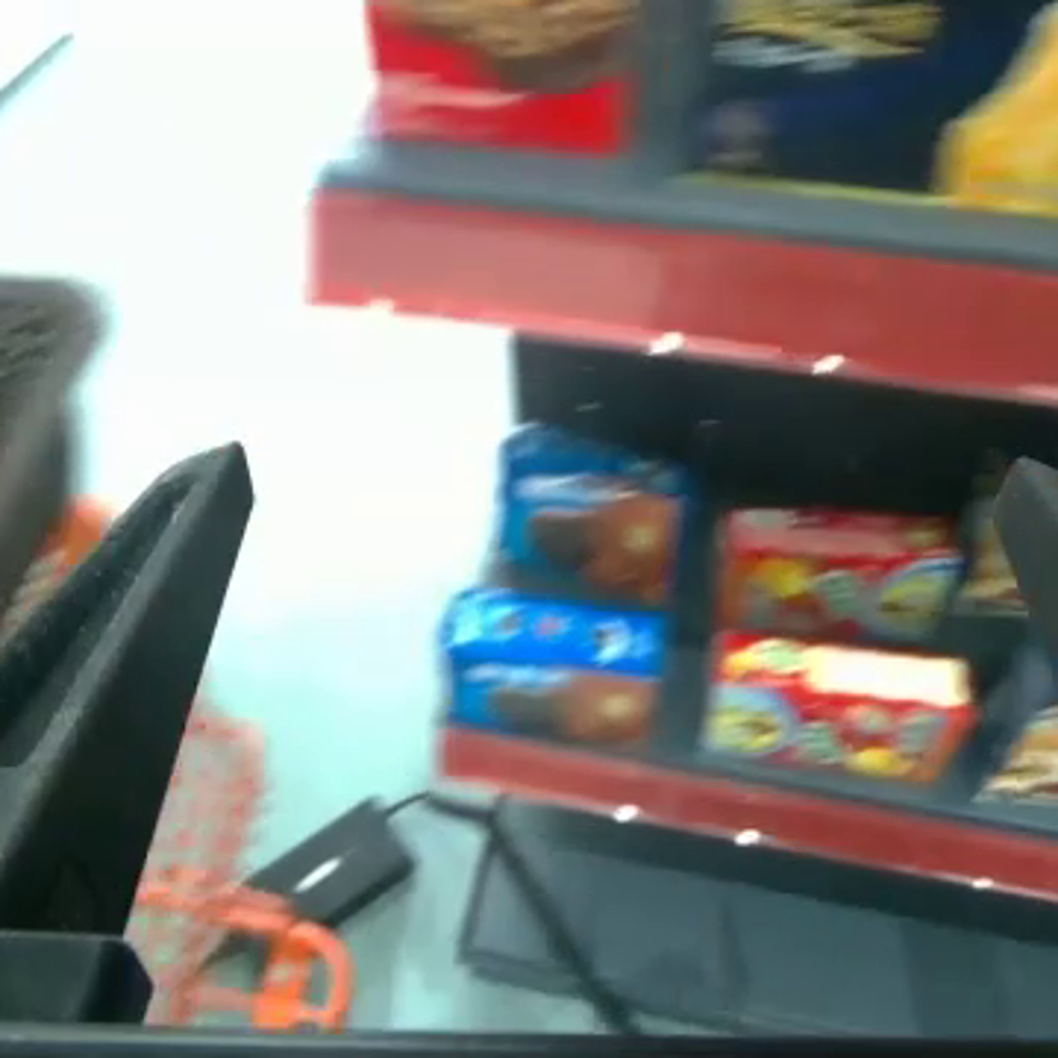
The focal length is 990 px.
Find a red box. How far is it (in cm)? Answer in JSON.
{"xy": [504, 74], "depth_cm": 33.9}
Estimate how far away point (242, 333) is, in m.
1.69
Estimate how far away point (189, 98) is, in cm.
216.4
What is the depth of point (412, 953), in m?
1.03
